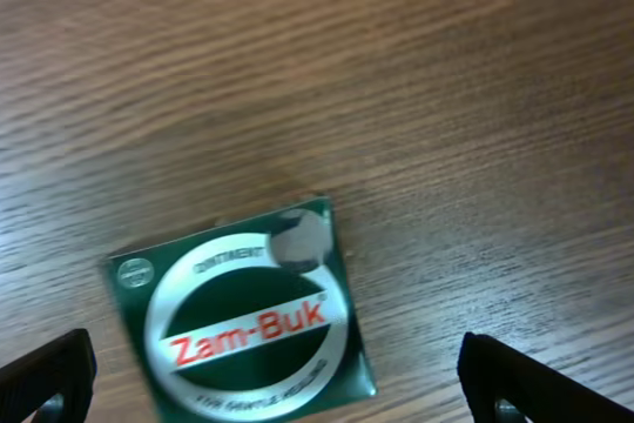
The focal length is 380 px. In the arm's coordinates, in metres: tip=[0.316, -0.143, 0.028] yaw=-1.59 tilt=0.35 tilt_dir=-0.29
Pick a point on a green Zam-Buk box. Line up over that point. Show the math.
Green Zam-Buk box: pixel (237, 313)
Going straight down, the gripper lands at: (281, 327)
Error right in the picture ≈ -0.012 m
Error up in the picture ≈ 0.004 m
Picture right, in the arm's axes = (cos(yaw), sin(yaw)) = (cos(-1.59), sin(-1.59)) = (-0.019, -1.000)
Picture up, in the arm's axes = (-sin(yaw), cos(yaw)) = (1.000, -0.019)
Move = error right × picture right + error up × picture up = -0.012 × (-0.019, -1.000) + 0.004 × (1.000, -0.019) = (0.004, 0.012) m
Goal = tip + move = (0.316, -0.143) + (0.004, 0.012) = (0.320, -0.131) m
Length of the move = √(0.004² + 0.012²) = 0.013 m
Lined up before moving (within 0.02 m)? 0.013 < 0.02, so yes
